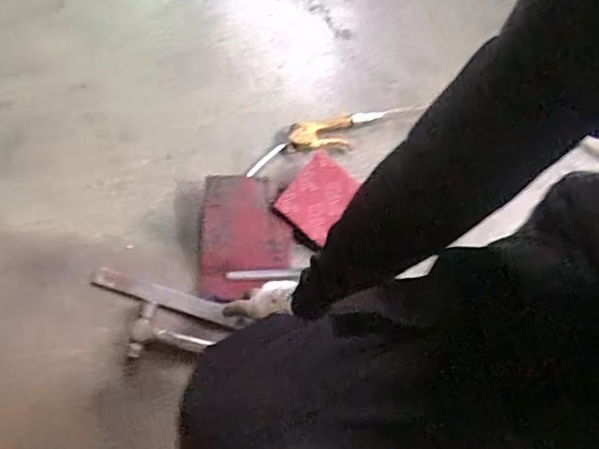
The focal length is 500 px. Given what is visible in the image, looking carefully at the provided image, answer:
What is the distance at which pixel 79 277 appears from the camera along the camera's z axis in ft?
2.545

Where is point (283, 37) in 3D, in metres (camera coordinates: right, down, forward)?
(-0.038, -0.370, 1.019)

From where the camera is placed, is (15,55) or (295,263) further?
(15,55)

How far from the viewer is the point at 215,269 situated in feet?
2.649

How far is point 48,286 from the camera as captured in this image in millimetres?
755

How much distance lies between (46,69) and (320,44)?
53.8cm

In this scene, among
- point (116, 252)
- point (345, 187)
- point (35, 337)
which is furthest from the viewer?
point (345, 187)

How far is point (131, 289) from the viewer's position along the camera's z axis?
2.570ft

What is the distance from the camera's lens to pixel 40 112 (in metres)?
0.883

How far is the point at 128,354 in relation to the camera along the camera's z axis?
723 mm

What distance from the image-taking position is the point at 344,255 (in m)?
0.539

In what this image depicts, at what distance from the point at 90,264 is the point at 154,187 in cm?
17.6

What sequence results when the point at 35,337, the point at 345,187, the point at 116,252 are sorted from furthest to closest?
the point at 345,187
the point at 116,252
the point at 35,337

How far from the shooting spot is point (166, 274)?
795 millimetres

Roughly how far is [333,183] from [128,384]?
0.468 m

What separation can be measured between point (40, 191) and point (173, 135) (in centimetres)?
25.6

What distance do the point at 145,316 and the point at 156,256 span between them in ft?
0.361

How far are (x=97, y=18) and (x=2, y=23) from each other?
18.7 centimetres

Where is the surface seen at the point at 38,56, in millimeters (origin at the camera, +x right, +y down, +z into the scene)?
(-504, -323, 925)

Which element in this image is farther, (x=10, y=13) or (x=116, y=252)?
(x=10, y=13)

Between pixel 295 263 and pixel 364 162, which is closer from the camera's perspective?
pixel 295 263

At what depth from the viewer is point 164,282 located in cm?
79.0

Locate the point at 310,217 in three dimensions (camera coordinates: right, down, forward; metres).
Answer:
(0.014, -0.010, 0.852)
